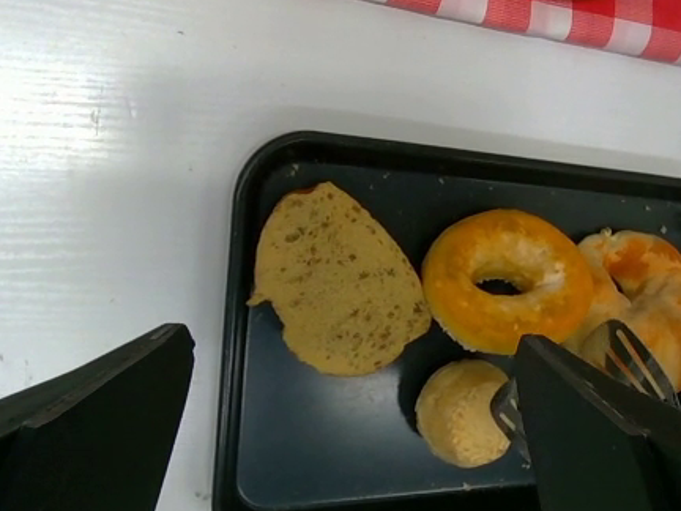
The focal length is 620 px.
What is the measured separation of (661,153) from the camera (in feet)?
1.34

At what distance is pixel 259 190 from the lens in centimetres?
32.8

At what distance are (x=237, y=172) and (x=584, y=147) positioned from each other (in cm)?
21.9

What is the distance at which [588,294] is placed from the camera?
0.34 meters

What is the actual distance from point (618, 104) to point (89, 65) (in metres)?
0.31

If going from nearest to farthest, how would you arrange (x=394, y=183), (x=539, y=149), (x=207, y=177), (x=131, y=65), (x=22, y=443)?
(x=22, y=443) < (x=131, y=65) < (x=207, y=177) < (x=394, y=183) < (x=539, y=149)

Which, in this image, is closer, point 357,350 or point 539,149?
point 357,350

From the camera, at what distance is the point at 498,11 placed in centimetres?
34.0

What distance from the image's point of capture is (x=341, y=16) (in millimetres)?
328

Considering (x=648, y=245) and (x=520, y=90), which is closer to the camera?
(x=520, y=90)

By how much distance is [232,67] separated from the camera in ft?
1.04

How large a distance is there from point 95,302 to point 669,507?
29.7 cm

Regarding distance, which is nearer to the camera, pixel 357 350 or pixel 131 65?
pixel 131 65

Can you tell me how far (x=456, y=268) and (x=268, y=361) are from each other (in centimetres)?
11.8

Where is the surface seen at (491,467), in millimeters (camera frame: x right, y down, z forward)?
(103, 146, 415)

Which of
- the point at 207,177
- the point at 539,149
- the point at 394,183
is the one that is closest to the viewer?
the point at 207,177

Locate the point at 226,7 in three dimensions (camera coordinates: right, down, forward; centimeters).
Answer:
(-5.6, -12.2, 31.0)

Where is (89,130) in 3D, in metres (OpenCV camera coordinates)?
(-0.120, -0.060, 0.303)

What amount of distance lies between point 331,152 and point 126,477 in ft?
0.78

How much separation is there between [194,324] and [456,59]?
0.21m

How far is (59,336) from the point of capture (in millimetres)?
318

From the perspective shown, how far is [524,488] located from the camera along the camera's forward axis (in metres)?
0.43

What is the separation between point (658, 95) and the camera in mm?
397
